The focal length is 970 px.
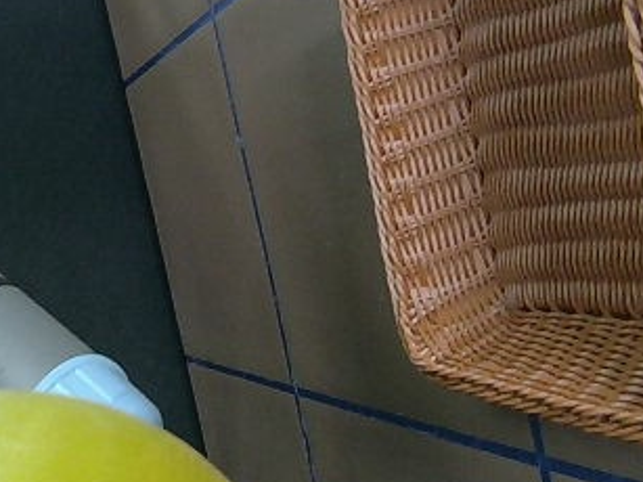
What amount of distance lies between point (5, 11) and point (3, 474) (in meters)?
1.295

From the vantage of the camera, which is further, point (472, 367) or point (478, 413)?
point (478, 413)

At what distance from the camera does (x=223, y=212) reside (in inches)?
43.00

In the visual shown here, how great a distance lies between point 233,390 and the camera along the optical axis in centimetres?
120.4

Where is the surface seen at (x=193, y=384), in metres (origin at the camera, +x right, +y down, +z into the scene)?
(-0.181, 0.204, 1.366)

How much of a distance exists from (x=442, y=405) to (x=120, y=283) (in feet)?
2.394

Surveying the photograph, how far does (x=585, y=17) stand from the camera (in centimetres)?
50.9

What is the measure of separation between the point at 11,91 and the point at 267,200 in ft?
1.749

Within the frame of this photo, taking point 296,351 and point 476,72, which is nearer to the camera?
point 476,72

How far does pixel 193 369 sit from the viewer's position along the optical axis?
1350mm

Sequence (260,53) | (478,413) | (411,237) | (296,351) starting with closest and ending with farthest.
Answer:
(411,237) < (478,413) < (260,53) < (296,351)

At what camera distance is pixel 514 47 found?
561 millimetres

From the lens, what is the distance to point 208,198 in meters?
1.127

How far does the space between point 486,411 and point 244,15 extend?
442 millimetres

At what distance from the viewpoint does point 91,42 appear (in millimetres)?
1350

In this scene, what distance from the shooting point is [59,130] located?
4.369ft

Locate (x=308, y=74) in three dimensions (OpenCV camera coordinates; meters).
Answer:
(-0.011, -0.140, 0.818)

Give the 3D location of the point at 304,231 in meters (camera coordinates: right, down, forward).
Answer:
(-0.016, -0.009, 0.898)

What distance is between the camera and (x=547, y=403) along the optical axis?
1.689 ft

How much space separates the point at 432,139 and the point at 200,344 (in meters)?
0.754

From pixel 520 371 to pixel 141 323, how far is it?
0.894 metres

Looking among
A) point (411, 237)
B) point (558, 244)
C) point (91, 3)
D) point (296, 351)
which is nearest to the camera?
point (558, 244)

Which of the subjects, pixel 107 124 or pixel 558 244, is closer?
pixel 558 244
